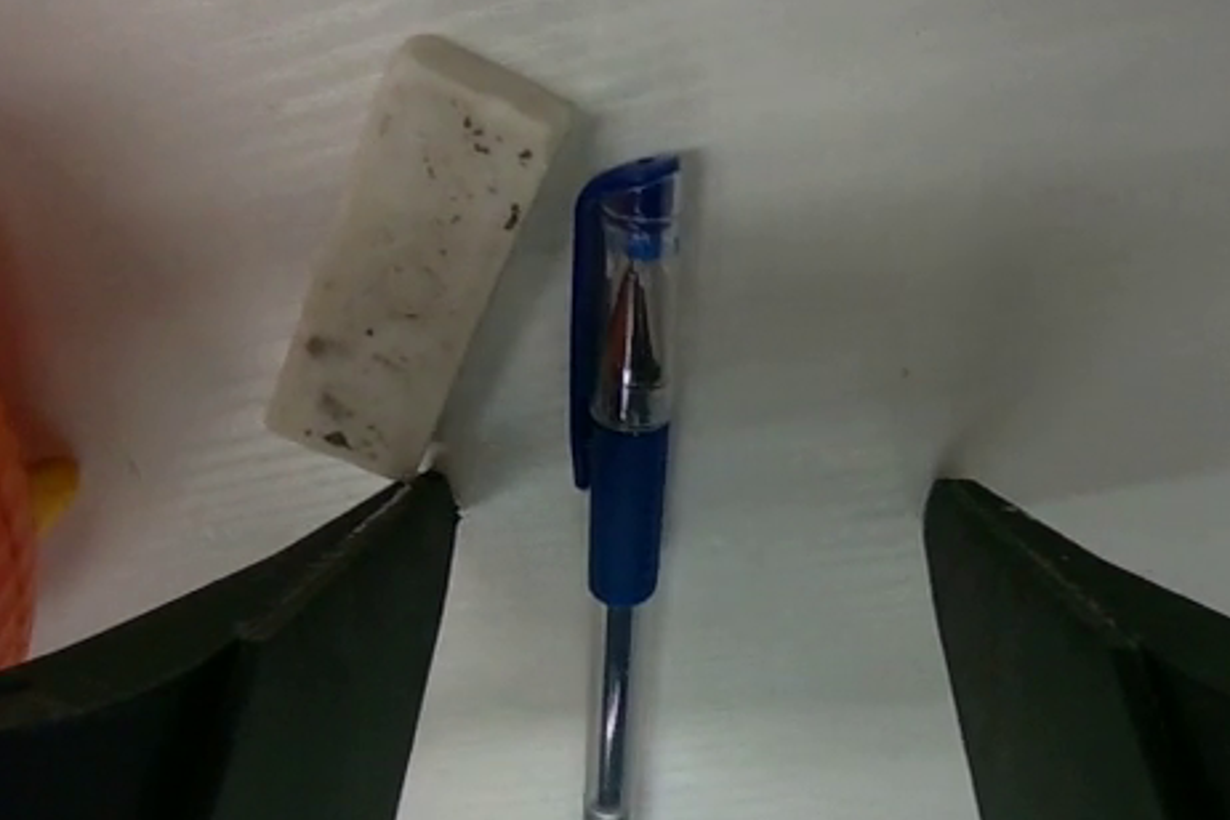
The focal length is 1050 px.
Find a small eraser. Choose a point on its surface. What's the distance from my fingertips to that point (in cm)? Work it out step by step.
Where the fingertips would meet: at (683, 499), depth ≈ 14.9 cm
Small eraser: at (464, 137), depth ≈ 11.6 cm
Forward = object depth − fingertip depth = 11.6 − 14.9 = -3.3 cm
Right of the fingertips ≈ -2.4 cm
Down from the fingertips ≈ -4.5 cm
Straight-line distance = √(forward² + right² + down²) = √((-3.3)² + (-2.4)² + (-4.5)²) = 6.1 cm
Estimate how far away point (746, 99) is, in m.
0.12
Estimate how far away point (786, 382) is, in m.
0.14
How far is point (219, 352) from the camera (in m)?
0.14
